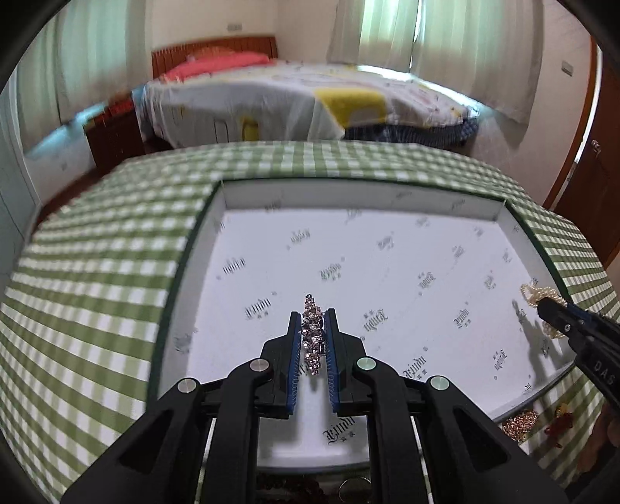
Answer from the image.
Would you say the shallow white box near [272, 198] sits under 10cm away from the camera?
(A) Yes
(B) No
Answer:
(B) No
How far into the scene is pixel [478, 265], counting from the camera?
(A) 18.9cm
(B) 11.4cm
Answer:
(A) 18.9cm
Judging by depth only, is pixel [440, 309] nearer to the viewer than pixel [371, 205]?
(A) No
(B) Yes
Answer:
(B) Yes
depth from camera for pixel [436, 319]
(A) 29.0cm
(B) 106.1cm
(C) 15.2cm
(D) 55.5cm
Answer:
(C) 15.2cm
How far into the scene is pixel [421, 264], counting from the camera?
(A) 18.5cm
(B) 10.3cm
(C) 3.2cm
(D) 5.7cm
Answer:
(A) 18.5cm
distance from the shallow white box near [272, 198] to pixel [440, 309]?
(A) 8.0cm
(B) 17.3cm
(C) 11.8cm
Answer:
(B) 17.3cm
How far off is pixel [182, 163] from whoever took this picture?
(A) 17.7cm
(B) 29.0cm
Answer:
(B) 29.0cm
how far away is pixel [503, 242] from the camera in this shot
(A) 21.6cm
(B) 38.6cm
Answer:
(A) 21.6cm
